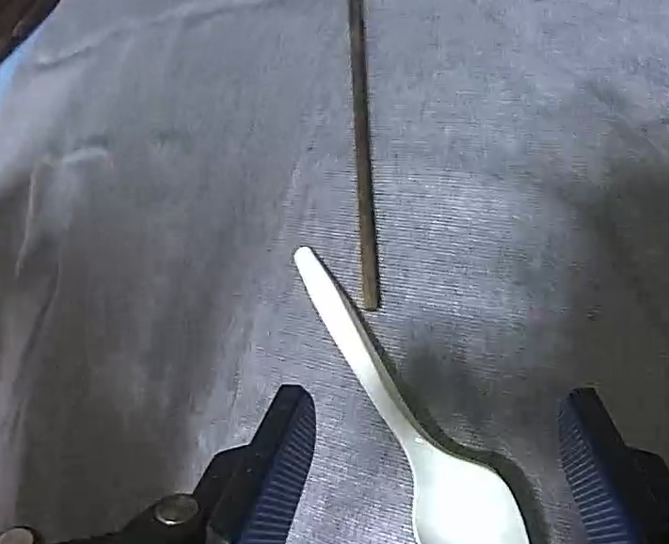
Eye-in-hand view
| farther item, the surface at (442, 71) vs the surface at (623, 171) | surface at (442, 71) |
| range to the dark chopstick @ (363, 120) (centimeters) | 23.8 |
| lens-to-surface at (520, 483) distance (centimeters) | 15.7 |
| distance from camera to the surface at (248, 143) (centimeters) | 26.8 |
